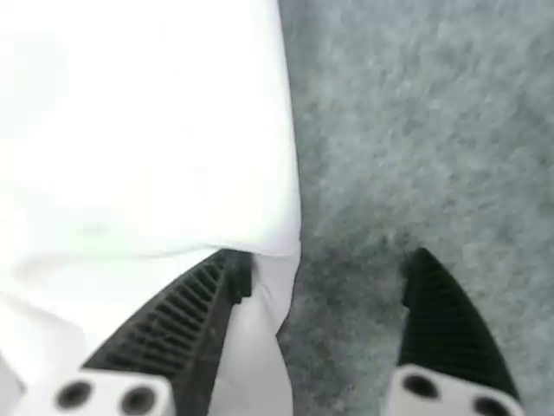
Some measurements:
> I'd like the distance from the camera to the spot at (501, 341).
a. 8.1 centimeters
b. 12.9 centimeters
b
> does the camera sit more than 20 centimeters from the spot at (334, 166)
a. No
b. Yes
a
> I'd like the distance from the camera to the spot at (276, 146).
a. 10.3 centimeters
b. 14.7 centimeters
a
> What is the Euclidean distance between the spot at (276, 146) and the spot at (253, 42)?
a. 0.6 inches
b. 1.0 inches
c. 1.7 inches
b
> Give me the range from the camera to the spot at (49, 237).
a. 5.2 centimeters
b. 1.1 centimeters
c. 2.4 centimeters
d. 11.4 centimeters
d
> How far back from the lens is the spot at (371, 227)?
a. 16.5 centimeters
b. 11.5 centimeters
b
